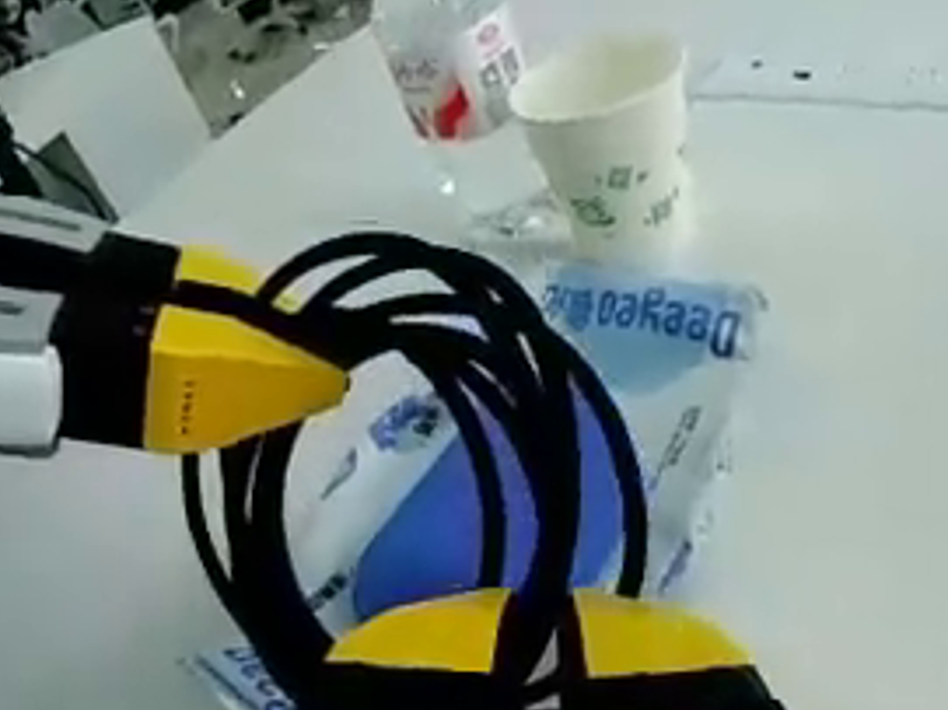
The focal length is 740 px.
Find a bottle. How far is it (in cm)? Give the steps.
Pixel: (442, 43)
Opposite edges: (395, 86), (515, 36)
Apparent size = sqrt((515 - 395)**2 + (86 - 36)**2) = 130 px
Real size ~ 5.9 cm
Distance from the camera = focal length * real size / apparent size = 740 * 5.9 / 130 = 33.6 cm
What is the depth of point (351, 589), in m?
0.239
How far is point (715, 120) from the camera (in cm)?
41.2
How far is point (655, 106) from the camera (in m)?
0.287
